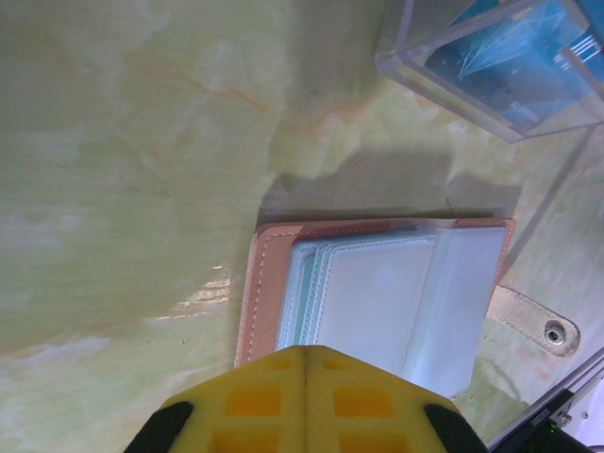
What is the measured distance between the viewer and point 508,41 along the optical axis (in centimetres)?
11.8

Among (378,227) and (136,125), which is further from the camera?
(378,227)

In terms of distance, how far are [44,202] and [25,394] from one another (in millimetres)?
46

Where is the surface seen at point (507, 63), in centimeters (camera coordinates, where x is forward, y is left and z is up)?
(12.7, -7.1, 5.6)

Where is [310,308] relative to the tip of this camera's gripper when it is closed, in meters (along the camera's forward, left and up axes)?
(0.022, -0.002, 0.004)

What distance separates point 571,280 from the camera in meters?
0.325

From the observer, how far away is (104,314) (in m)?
0.090

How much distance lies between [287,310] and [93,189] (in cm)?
6.3

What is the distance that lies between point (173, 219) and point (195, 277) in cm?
1.9

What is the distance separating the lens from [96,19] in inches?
2.80

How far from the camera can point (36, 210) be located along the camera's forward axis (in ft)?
0.247

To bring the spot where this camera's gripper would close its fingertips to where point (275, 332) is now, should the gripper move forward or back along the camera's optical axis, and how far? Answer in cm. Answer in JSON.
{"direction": "forward", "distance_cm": 2.1}

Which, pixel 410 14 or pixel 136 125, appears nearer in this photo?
pixel 136 125

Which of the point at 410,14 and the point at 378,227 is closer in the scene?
the point at 410,14

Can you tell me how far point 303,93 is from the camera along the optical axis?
0.104 meters

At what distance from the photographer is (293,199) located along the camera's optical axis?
11.4cm

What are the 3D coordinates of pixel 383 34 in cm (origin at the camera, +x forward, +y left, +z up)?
(11.3, -2.5, 5.9)

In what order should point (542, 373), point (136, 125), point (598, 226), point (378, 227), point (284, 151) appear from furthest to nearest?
point (542, 373), point (598, 226), point (378, 227), point (284, 151), point (136, 125)

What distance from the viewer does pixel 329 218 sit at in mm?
126

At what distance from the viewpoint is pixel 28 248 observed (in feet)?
0.252

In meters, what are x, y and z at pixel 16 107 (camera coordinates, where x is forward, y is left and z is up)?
(0.068, 0.053, 0.022)

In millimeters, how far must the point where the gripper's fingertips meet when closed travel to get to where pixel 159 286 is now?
41

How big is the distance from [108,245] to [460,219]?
5.62 inches

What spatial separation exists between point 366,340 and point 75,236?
0.102m

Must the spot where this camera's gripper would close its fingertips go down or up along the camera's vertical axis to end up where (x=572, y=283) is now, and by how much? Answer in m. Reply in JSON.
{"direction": "down", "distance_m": 0.022}

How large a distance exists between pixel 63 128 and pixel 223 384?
0.060m

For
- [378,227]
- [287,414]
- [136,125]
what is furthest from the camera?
[378,227]
